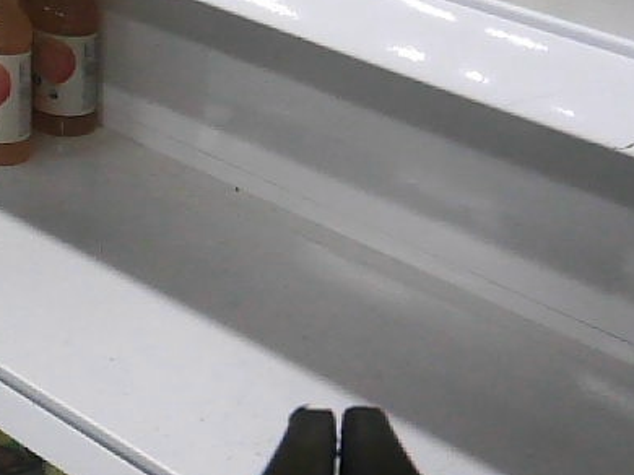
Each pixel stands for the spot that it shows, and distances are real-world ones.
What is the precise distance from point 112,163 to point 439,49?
22.71 inches

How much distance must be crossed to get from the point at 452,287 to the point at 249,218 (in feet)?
0.652

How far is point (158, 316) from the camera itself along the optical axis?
60.4 centimetres

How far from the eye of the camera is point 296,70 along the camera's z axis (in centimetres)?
73.1

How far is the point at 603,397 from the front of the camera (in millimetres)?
609

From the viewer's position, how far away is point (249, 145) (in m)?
0.784

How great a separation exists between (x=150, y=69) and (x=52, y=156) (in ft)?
0.419

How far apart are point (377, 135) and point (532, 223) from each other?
0.504ft

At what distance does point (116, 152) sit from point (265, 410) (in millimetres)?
402

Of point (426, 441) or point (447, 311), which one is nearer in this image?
point (426, 441)

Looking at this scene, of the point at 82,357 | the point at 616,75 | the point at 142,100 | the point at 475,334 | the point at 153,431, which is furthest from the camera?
the point at 142,100

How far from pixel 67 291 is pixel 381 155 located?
0.287 m

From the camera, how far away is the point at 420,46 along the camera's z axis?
0.964 feet

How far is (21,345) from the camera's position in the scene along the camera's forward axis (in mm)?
548

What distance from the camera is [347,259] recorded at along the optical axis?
2.374 feet

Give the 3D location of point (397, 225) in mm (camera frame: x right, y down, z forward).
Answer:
(73, -11, 728)

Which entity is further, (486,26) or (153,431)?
(153,431)

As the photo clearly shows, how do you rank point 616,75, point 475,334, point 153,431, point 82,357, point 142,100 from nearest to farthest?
point 616,75 → point 153,431 → point 82,357 → point 475,334 → point 142,100

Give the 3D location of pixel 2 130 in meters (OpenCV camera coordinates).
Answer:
(-0.282, -0.095, 0.750)

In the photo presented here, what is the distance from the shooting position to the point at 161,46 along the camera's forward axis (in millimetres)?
799

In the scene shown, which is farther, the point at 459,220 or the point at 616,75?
the point at 459,220

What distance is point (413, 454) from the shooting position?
51.5 cm

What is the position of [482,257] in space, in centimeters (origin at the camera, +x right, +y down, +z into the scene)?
(14.3, 1.8, 69.6)
